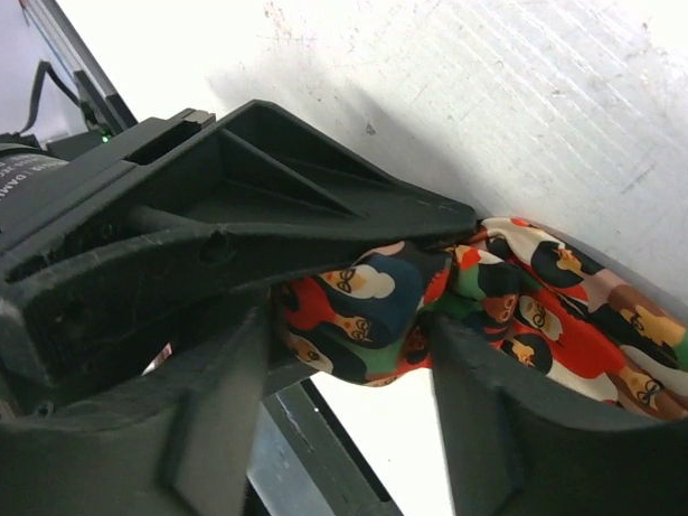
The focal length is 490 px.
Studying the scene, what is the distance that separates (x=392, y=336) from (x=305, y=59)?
0.397 feet

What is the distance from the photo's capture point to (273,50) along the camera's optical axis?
21.0 centimetres

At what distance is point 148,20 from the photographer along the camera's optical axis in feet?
1.031

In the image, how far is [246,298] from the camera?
14.4cm

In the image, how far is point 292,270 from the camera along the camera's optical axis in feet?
0.420

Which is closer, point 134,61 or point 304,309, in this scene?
point 304,309

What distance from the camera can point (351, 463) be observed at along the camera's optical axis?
14.51 inches

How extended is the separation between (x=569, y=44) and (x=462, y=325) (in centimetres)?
7.2

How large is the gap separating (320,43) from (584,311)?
132 millimetres

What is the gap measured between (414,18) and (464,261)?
0.073m

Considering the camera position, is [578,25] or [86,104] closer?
[578,25]

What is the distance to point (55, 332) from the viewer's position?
9.1cm

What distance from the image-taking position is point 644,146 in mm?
105

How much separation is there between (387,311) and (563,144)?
6.2 cm

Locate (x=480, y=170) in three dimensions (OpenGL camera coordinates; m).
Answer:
(0.042, 0.026, -0.146)

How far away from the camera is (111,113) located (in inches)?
19.36

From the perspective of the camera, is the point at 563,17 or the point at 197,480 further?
the point at 563,17

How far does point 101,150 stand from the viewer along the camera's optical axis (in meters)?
0.134

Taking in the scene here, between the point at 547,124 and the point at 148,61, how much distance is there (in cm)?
31.2

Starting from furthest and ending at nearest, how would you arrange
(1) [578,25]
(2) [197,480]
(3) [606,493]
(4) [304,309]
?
(4) [304,309], (1) [578,25], (2) [197,480], (3) [606,493]

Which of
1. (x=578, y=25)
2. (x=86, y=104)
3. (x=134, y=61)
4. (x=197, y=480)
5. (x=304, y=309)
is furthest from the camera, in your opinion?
(x=86, y=104)

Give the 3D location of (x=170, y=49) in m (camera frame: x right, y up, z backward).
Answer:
(-0.108, 0.130, -0.305)

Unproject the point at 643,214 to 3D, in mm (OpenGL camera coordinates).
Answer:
(71, 10, -112)
